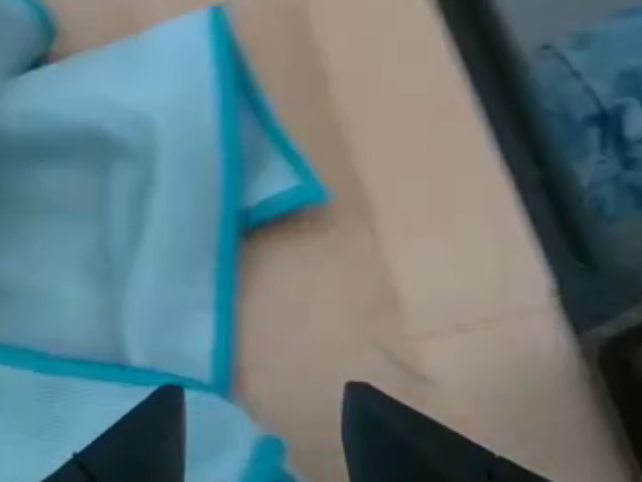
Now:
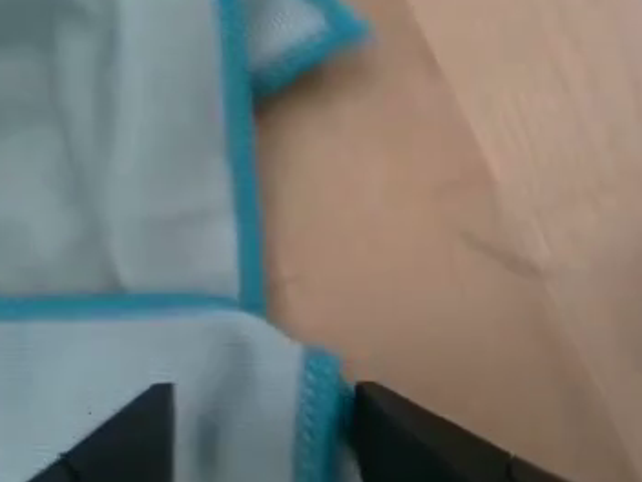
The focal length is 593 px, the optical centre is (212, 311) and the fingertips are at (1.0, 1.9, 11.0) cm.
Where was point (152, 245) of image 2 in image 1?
[154, 326]
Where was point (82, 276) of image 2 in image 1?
[102, 348]
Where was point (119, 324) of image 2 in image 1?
[120, 386]
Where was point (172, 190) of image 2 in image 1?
[174, 287]
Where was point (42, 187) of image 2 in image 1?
[79, 269]
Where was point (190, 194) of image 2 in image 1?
[186, 292]
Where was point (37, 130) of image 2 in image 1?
[83, 228]
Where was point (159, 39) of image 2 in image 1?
[182, 186]
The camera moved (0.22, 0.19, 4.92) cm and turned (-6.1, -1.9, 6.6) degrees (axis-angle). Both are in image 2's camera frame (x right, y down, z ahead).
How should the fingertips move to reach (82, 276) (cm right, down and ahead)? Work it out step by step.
Same point in image 1: (102, 348)
Lens distortion: small
With the camera's turn undone = (102, 348) rotated by (6.1, 1.9, -6.6) degrees = (124, 296)
Shift in x = 124 - 82 = 42 px
Pixels from centre = 124 - 212 = -88 px
Depth = (focal length * move right - pixels from centre * move ahead) / shift = (593 * 0.22 - (-88) * 4.92) / 42 = (130.46 - (-432.96)) / 42 = 563.42 / 42 = 13.4 cm
Right of the camera = (x - centre x) * depth / focal length = (82 - 212) * 13.4 / 593 = -2.9 cm
Down from the camera = (y - centre y) * depth / focal length = (276 - 311) * 13.4 / 593 = -0.8 cm
From the fingertips = (right, down, depth) - fingertips = (-2.9, -0.8, 13.4) - (1.0, 1.9, 11.0) = (-3.9, -2.7, 2.4) cm
Would the fingertips close on that exact spot? no
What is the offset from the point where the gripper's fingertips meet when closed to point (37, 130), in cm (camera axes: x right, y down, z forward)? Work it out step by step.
Same point in image 1: (83, 228)
Lens distortion: small
With the camera's turn undone = (83, 228) rotated by (6.1, 1.9, -6.6) degrees = (89, 178)
Shift in x = 89 - 37 = 52 px
Pixels from centre = 89 - 212 = -123 px
Depth = (focal length * move right - pixels from centre * move ahead) / shift = (593 * 0.22 - (-123) * 4.92) / 52 = (130.46 - (-605.16)) / 52 = 735.62 / 52 = 14.1 cm
Right of the camera = (x - centre x) * depth / focal length = (37 - 212) * 14.1 / 593 = -4.2 cm
Down from the camera = (y - centre y) * depth / focal length = (130 - 311) * 14.1 / 593 = -4.3 cm
From the fingertips = (right, down, depth) - fingertips = (-4.2, -4.3, 14.1) - (1.0, 1.9, 11.0) = (-5.2, -6.2, 3.1) cm
Would the fingertips close on that exact spot? no
